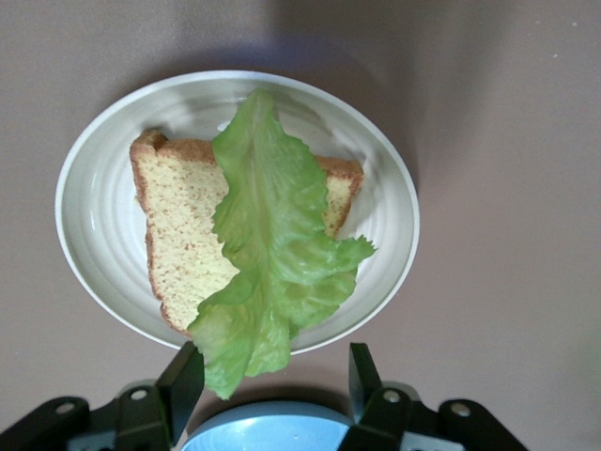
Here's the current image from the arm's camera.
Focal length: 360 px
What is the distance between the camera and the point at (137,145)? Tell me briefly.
About 17.0 cm.

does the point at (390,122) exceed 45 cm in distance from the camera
no

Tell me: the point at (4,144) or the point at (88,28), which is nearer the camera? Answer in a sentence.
The point at (88,28) is nearer the lens.

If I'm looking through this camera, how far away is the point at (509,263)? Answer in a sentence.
The camera is 26.2 cm from the point at (509,263).

